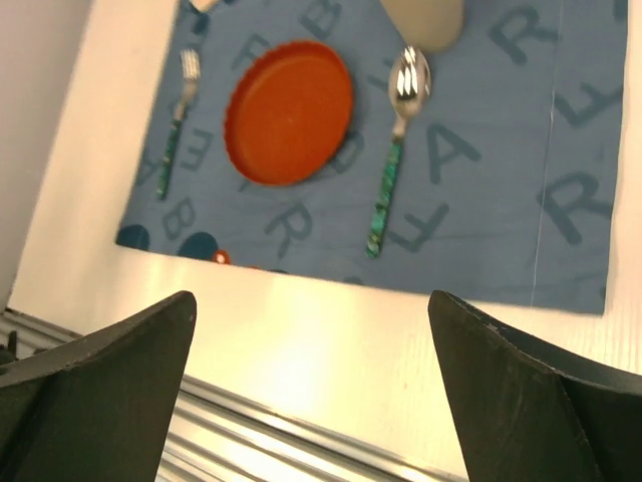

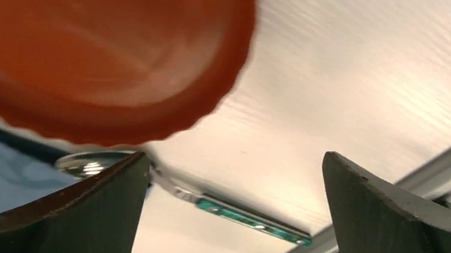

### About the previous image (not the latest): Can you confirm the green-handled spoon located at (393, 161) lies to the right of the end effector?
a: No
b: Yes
b

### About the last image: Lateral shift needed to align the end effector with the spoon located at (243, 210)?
right: 0.004 m

